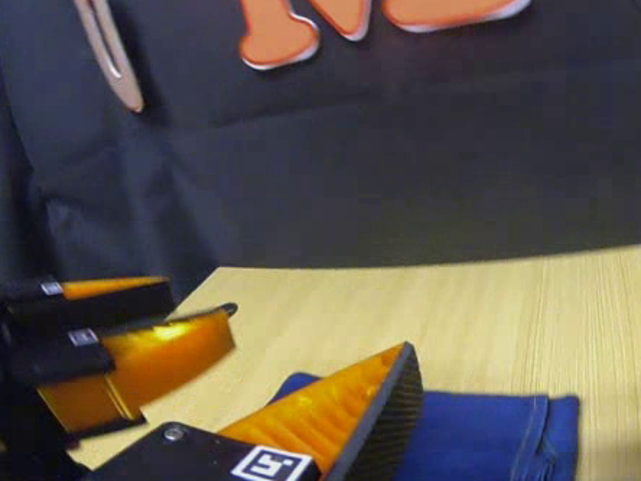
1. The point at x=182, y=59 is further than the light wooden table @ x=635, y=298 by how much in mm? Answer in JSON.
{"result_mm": 173}
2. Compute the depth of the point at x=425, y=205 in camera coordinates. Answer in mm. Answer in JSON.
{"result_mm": 630}
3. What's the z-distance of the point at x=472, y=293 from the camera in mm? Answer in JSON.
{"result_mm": 623}
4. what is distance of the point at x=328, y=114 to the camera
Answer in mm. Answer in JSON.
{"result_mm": 583}
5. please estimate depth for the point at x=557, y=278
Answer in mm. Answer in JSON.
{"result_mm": 568}
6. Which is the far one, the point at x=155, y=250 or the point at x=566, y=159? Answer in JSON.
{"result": "point at x=155, y=250"}
